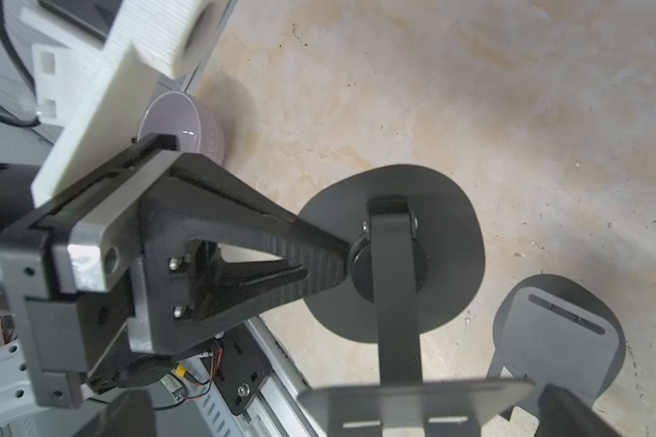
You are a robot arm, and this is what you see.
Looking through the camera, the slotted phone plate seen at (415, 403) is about 11.7 cm away.
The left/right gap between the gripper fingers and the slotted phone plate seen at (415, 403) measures 1.9 cm right.
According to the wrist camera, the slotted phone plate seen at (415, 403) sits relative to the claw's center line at 2.1 cm down.
